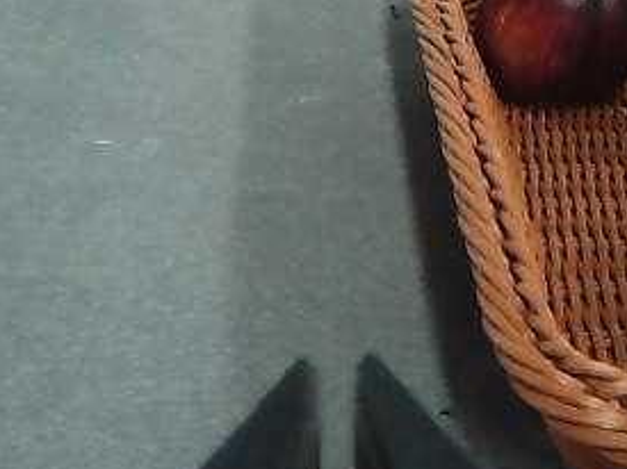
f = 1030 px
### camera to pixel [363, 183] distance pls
The camera is 356 mm from pixel [363, 183].

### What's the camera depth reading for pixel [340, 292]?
It's about 311 mm away.

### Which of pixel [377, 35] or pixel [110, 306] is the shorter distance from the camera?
That's pixel [110, 306].

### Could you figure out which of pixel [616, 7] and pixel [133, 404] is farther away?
Pixel [616, 7] is deeper.

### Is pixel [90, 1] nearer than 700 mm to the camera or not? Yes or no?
Yes

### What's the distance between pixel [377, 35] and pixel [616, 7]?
Estimated: 115 mm.

